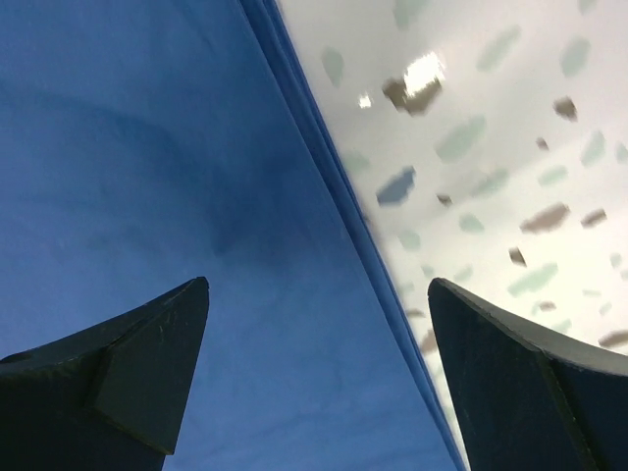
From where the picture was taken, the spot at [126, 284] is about 17.3 centimeters away.
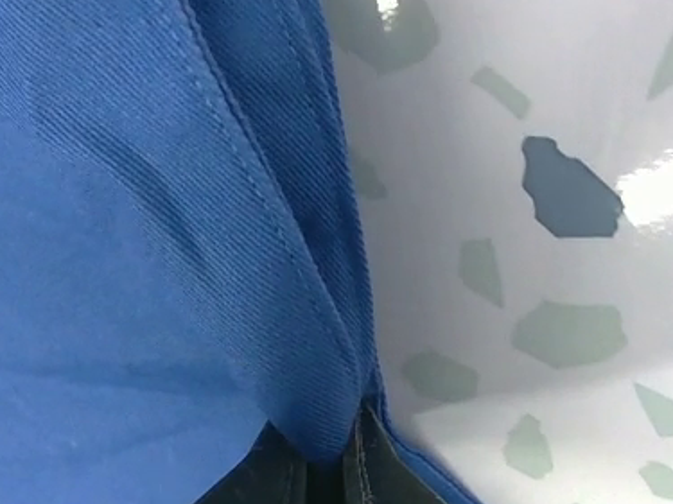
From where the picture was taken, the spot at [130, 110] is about 11.3 centimeters away.
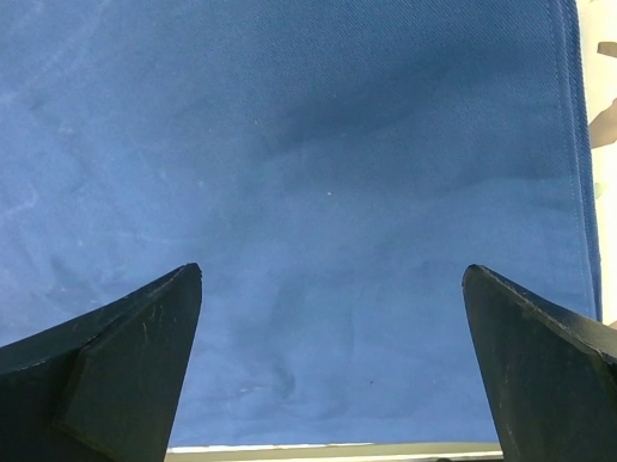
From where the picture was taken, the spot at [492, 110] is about 14.9 centimeters away.
